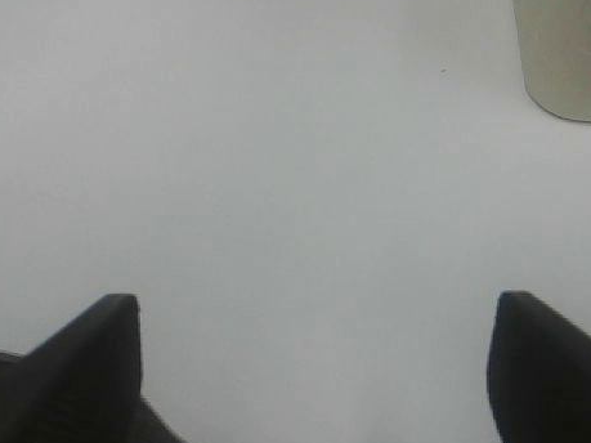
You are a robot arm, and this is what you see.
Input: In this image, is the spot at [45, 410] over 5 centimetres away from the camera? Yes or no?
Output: Yes.
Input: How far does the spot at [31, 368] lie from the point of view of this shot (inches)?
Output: 3.6 inches.
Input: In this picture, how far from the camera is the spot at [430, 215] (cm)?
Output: 37.3 centimetres.
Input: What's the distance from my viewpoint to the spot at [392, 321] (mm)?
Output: 343 millimetres.
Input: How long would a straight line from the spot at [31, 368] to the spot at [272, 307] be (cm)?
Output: 25.8 centimetres.
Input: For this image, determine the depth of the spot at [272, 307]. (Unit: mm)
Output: 348 millimetres.
